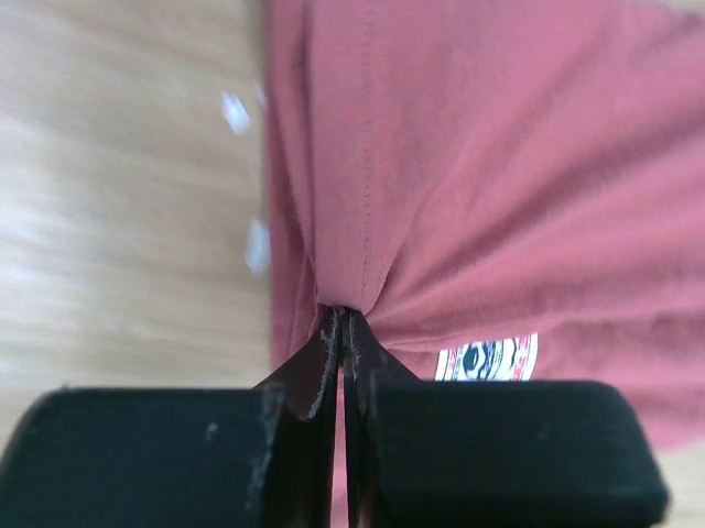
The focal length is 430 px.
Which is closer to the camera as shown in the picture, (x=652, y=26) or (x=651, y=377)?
(x=652, y=26)

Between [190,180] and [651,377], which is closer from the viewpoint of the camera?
[190,180]

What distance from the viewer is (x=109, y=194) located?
0.404 ft

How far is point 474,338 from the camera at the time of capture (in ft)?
0.535

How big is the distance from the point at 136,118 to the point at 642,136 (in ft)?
0.575

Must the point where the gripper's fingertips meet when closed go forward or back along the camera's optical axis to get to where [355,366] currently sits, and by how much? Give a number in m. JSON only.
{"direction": "back", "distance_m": 0.057}

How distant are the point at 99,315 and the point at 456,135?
12.8 centimetres

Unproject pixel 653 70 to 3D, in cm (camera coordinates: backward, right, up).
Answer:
(-16.0, 11.2, 7.3)

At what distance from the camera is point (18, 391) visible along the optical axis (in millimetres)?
130

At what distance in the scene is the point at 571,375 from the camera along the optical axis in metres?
0.180

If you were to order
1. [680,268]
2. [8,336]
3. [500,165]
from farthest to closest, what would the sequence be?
1. [680,268]
2. [500,165]
3. [8,336]

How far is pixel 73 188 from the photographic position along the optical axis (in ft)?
0.393

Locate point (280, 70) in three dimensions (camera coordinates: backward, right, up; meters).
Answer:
(-0.129, -0.022, 0.059)

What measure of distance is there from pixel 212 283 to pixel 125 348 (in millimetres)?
34

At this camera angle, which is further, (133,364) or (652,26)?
(652,26)

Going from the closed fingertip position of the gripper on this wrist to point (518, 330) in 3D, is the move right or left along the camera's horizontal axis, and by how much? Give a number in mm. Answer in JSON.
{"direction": "right", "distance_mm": 67}

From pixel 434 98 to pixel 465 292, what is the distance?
6.9 centimetres

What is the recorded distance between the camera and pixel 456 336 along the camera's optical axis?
16.1 cm

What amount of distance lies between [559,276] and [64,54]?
0.176 meters

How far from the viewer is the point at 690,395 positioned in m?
0.200

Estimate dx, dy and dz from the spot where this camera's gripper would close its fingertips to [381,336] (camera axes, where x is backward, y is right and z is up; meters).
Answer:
(-0.007, 0.013, -0.007)

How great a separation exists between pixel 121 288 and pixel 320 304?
0.062 m

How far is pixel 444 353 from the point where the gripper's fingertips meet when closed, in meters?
0.043

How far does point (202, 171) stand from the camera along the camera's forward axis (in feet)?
0.422

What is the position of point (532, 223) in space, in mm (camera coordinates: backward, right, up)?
(-157, 65, 16)

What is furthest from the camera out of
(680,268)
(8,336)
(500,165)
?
(680,268)

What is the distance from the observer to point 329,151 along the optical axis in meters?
0.139
